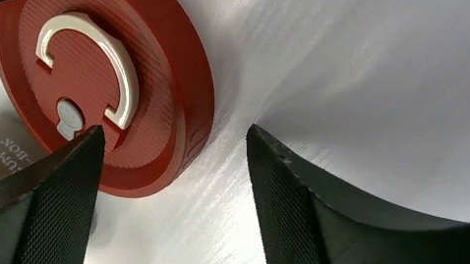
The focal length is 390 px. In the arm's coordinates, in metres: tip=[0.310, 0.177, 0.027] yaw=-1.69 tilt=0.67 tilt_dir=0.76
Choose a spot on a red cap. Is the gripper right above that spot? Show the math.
Red cap: pixel (101, 47)
Going straight down, the gripper lands at: (174, 132)
Gap right in the image ≈ -0.034 m
Gap up in the image ≈ 0.028 m
Image right, in the arm's axes = (cos(yaw), sin(yaw)) = (cos(-1.69), sin(-1.69)) = (-0.119, -0.993)
Image up, in the arm's axes = (-sin(yaw), cos(yaw)) = (0.993, -0.119)
Move = gap right × image right + gap up × image up = -0.034 × (-0.119, -0.993) + 0.028 × (0.993, -0.119) = (0.032, 0.030) m
New position = tip + move = (0.310, 0.177) + (0.032, 0.030) = (0.342, 0.207) m
Length of the move = √(0.032² + 0.030²) = 0.044 m
Lined up (within 0.02 m)? 0.044 ≥ 0.02, so no
